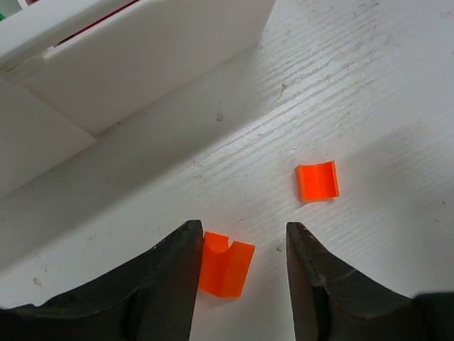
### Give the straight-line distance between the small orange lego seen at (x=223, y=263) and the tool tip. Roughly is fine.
18mm

